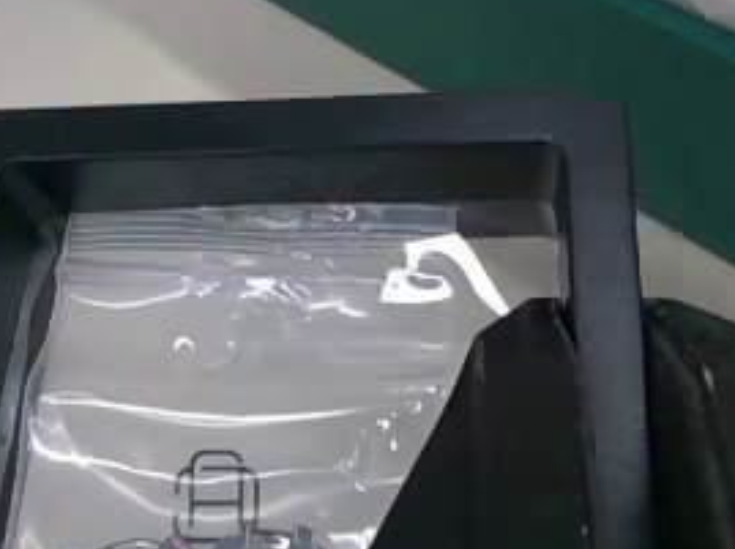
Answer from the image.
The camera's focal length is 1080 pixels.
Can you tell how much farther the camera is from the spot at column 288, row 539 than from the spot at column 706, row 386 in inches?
0.9 inches.
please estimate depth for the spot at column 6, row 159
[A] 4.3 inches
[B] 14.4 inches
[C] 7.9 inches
[A] 4.3 inches
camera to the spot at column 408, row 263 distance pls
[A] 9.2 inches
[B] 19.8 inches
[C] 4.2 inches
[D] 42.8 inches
[C] 4.2 inches
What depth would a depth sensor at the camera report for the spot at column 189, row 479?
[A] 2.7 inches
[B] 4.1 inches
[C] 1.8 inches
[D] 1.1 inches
[B] 4.1 inches
